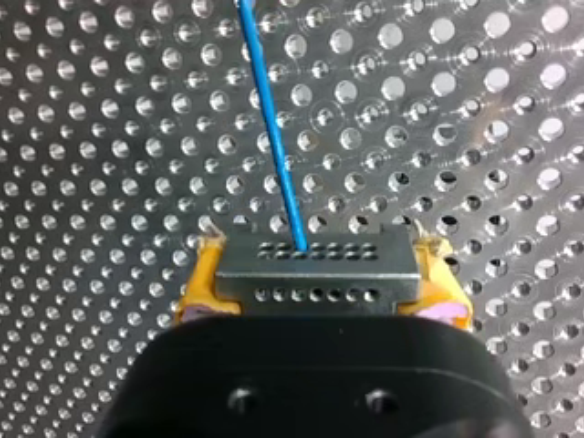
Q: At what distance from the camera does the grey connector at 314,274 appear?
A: Close to 11.6 cm.
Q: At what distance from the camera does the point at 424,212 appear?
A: Close to 23.9 cm.
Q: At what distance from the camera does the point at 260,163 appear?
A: Close to 25.8 cm.
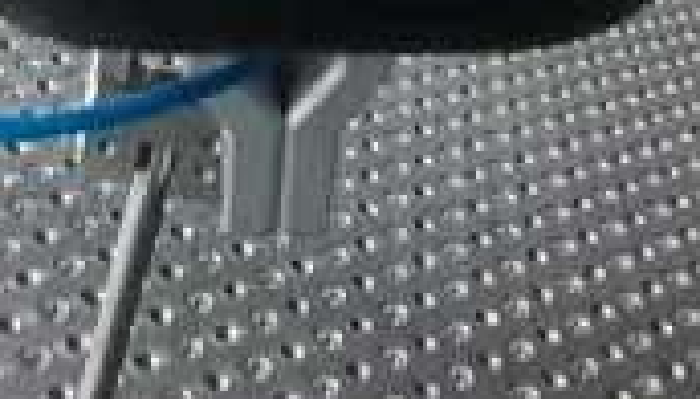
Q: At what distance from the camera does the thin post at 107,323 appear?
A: Close to 26.3 cm.
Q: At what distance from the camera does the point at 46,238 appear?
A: Close to 37.3 cm.
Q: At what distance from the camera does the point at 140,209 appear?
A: Close to 24.3 cm.
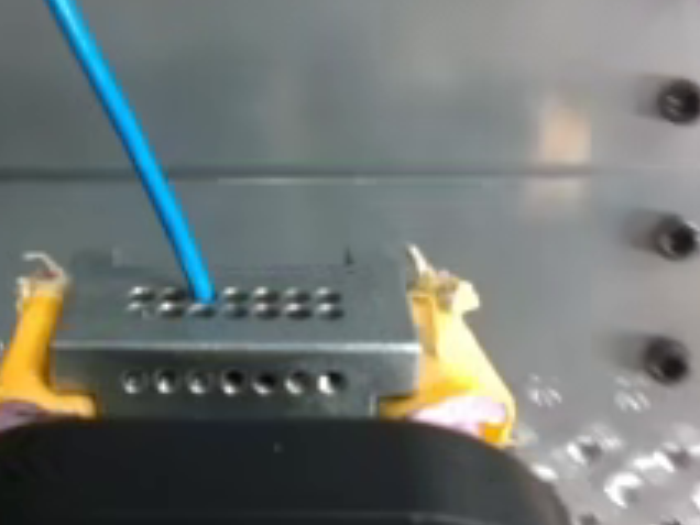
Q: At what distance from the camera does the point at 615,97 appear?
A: Close to 23.2 cm.
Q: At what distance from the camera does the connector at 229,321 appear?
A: Close to 11.8 cm.
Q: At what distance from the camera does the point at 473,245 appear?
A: Close to 24.8 cm.
